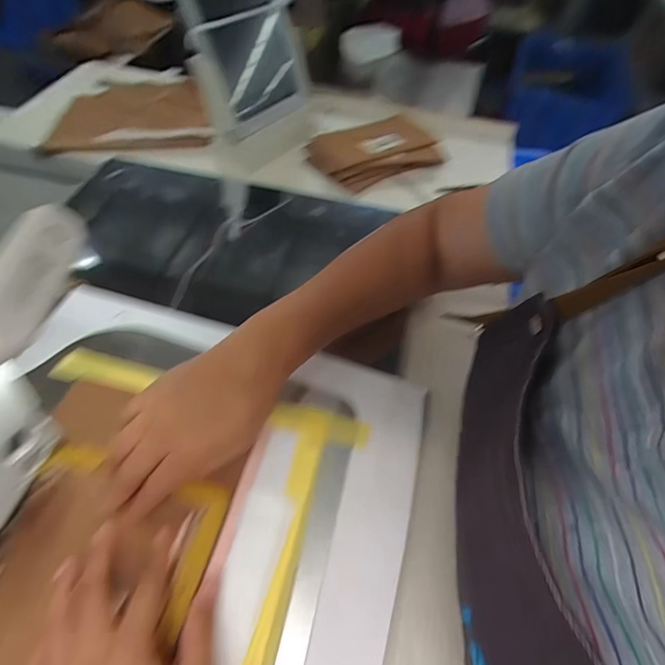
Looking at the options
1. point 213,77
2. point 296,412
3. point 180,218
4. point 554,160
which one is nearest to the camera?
point 554,160

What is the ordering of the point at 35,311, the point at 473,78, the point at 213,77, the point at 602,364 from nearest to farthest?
the point at 35,311
the point at 602,364
the point at 213,77
the point at 473,78

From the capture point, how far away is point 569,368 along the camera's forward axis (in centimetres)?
23.5

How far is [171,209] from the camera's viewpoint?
2.056ft

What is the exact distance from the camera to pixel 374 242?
0.366 metres

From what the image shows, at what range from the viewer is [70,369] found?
371 mm

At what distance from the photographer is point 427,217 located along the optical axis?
0.372 metres

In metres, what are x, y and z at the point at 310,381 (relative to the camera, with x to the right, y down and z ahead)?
(-0.021, 0.046, 0.370)

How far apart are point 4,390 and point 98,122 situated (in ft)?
2.422

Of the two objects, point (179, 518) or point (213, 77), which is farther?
point (213, 77)

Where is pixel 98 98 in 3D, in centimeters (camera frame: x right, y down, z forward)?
(-42.7, -42.5, 71.0)

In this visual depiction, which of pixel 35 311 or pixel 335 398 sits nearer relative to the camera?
pixel 35 311

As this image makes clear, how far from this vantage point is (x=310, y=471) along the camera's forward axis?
0.332 metres

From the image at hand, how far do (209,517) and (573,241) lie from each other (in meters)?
0.334

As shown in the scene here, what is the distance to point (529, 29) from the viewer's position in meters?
2.094

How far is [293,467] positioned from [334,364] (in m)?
0.104

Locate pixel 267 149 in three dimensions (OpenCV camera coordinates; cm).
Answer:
(-10.2, -29.0, 61.7)

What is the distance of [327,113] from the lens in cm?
69.0

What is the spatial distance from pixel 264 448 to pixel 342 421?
2.85 inches

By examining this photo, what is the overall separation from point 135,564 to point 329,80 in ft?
5.211

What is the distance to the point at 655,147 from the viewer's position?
21.8 cm

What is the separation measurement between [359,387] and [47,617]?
0.903 feet
